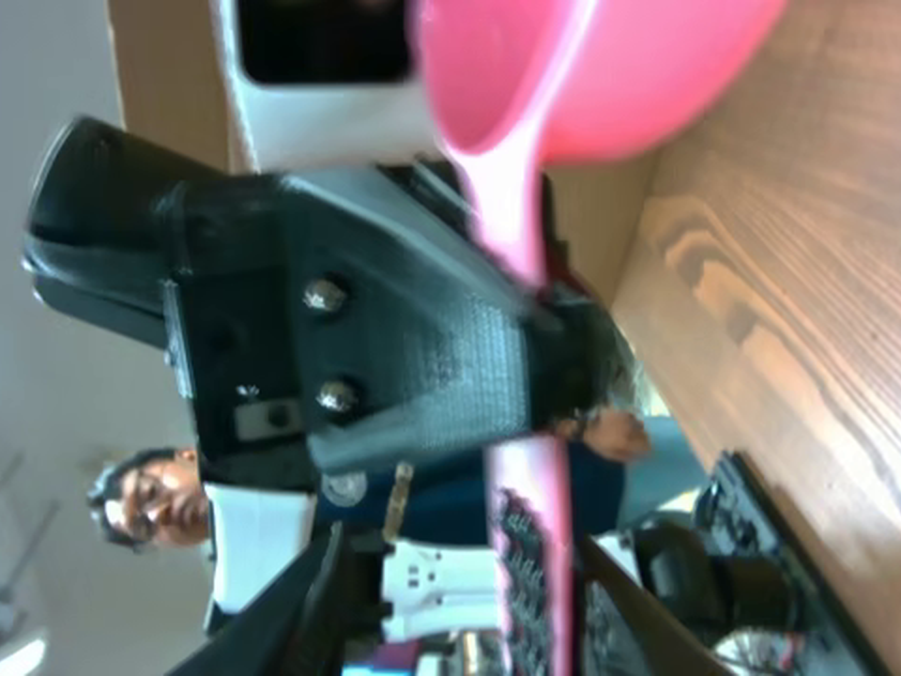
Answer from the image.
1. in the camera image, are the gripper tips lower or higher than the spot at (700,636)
higher
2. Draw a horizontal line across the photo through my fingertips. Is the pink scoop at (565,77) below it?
no
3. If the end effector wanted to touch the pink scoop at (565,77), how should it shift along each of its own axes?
1.3 cm to the right, then 6.9 cm up, then 0.7 cm forward
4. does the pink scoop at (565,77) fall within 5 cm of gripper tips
no
